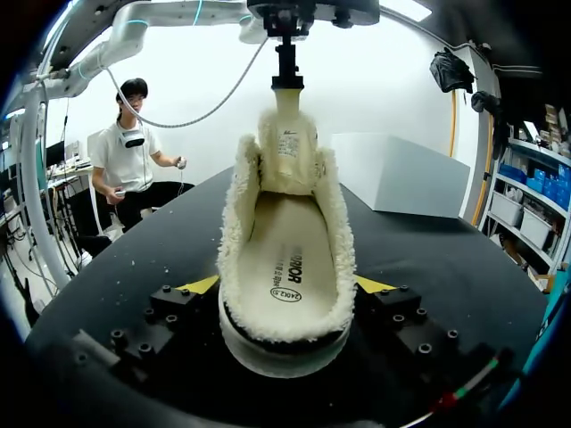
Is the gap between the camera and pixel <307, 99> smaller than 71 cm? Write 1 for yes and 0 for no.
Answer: 0
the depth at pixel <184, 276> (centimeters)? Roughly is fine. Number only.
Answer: 13
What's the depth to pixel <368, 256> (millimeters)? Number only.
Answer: 185
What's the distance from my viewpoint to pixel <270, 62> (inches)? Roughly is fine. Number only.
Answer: 41
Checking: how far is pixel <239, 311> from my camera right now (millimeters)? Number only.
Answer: 69
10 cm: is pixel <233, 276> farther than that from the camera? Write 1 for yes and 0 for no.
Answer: 0
